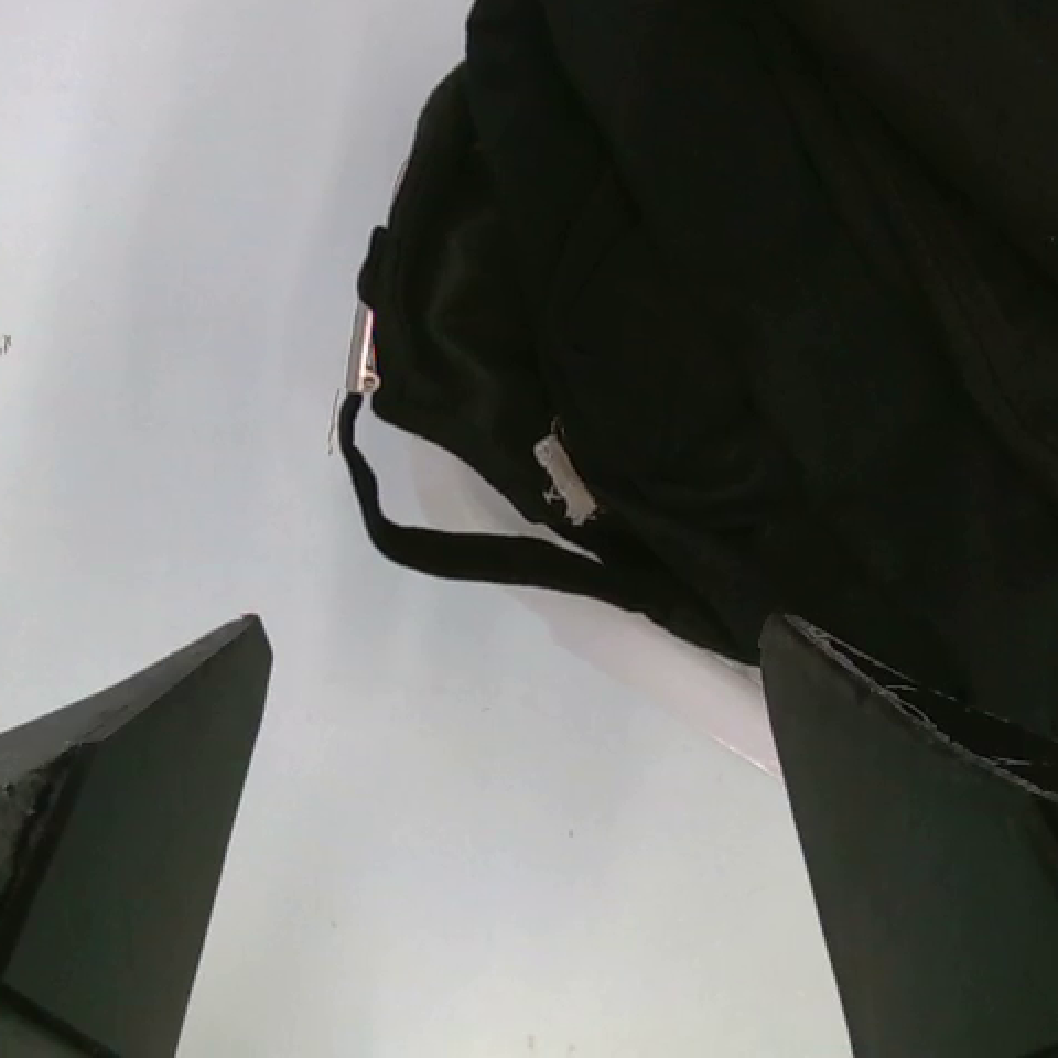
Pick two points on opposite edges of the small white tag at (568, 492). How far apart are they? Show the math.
Actual span ≈ 2.5 cm
Edge pixels: (540, 442), (585, 523)
Span in pixels = √((585 - 540)² + (523 - 442)²) = 93 px
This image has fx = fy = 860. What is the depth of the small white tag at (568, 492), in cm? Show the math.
Distance from the camera = focal length · actual span / span in pixels = 860 · 2.5 / 93 = 23.1 cm
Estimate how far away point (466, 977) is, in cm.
32.0
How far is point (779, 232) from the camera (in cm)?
18.0
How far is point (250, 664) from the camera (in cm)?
14.1
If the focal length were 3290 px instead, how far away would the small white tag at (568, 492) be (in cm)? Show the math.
Distance from the camera = focal length · actual span / span in pixels = 3290 · 2.5 / 93 = 88.4 cm
